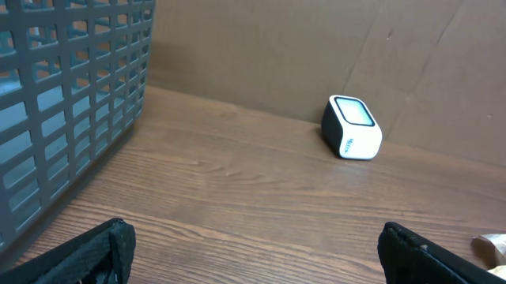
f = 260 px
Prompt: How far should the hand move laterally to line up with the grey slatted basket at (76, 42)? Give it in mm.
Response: Left 143 millimeters

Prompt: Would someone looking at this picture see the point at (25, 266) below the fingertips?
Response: Yes

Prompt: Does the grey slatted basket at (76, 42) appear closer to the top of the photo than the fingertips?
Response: Yes

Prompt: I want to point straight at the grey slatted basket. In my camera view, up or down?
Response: Up

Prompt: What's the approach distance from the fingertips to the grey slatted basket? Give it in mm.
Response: 149 millimeters

